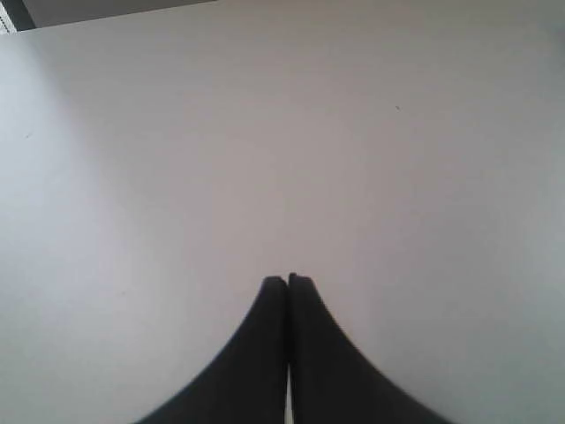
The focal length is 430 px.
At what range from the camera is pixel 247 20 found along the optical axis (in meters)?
0.59

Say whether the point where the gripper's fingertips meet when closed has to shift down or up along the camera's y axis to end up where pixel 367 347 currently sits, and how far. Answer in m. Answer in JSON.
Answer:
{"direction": "down", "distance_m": 0.049}

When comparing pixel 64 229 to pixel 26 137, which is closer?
pixel 64 229

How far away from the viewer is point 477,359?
0.717 feet

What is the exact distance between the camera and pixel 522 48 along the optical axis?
0.46m

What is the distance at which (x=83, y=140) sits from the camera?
407mm

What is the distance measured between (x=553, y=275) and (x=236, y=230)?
19.5 centimetres

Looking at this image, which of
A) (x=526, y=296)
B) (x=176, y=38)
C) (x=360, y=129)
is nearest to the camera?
(x=526, y=296)

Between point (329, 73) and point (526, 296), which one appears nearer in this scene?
point (526, 296)

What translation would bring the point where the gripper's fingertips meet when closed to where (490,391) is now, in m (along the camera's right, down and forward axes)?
(0.097, 0.062, 0.087)

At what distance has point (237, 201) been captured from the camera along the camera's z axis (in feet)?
1.06

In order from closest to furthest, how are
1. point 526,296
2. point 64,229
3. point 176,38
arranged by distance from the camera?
1. point 526,296
2. point 64,229
3. point 176,38

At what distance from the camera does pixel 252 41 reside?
1.770 ft

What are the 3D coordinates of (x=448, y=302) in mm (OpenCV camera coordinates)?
(93, 61, 244)

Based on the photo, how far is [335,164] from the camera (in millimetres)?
345

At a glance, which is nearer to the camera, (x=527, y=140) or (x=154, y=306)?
(x=154, y=306)

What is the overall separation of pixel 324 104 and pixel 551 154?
19.0 centimetres

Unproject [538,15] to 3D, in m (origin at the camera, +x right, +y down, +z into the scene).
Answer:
(0.297, -0.204, 0.508)

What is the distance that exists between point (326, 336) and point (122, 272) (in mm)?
231

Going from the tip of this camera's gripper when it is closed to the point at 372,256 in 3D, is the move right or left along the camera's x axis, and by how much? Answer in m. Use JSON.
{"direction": "right", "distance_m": 0.055}

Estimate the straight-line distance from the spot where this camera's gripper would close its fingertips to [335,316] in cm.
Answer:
13.4

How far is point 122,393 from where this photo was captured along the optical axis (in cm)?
22.4

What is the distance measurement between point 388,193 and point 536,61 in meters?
0.25

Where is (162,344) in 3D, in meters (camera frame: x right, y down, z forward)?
(-0.065, 0.084, 0.242)

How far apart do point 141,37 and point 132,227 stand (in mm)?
360

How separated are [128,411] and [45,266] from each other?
5.02 inches

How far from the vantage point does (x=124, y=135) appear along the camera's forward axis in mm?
407
